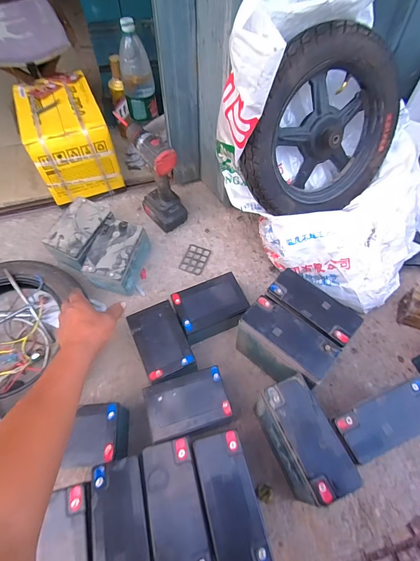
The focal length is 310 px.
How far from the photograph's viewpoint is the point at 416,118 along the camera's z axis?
37.15 inches

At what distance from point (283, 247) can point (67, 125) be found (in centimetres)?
58.9

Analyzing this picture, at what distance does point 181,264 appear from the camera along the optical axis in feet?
2.69

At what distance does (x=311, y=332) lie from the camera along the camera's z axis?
57.1 cm

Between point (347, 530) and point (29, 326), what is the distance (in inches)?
30.68

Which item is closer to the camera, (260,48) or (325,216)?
(260,48)

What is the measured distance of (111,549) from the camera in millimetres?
415

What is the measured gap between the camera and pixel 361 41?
0.56 metres

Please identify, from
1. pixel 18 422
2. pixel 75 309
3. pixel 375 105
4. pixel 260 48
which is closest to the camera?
pixel 18 422

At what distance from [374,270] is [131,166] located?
2.464ft

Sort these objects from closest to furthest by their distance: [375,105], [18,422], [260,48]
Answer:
[18,422], [260,48], [375,105]

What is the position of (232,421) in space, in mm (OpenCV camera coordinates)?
(48, 297, 662)

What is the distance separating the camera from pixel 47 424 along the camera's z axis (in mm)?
337

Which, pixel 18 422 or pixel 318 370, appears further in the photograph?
pixel 318 370

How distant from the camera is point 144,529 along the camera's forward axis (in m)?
0.42

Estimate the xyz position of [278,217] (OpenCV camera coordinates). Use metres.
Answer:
(0.147, -0.135, 0.671)

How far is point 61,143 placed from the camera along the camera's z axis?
740 millimetres

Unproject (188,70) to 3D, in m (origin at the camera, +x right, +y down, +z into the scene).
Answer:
(-0.048, -0.464, 0.695)

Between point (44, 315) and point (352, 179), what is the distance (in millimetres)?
772

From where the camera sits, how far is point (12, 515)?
248 mm

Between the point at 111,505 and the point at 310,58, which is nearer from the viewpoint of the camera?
the point at 111,505

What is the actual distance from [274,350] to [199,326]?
0.17 meters

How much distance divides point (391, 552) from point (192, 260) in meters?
0.72
